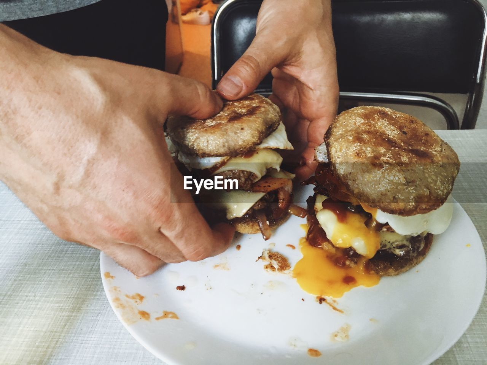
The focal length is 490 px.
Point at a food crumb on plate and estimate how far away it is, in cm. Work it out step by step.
Location: (274, 261)
Opposite edges: (260, 255), (290, 268)
Apparent size = √((290 − 260)² + (268 − 255)²) = 33 px
Actual size ≈ 2.4 cm
Distance from the camera = focal length × actual size / apparent size = 490 × 2.4 / 33 = 35.6 cm
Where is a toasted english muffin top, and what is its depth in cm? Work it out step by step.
Location: (391, 161)
Opposite edges: (328, 128), (450, 191)
Apparent size = √((450 − 328)² + (191 − 128)²) = 137 px
Actual size ≈ 8.8 cm
Distance from the camera = focal length × actual size / apparent size = 490 × 8.8 / 137 = 31.5 cm
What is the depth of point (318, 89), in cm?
43.4
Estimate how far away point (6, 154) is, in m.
0.283
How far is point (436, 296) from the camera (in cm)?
32.1
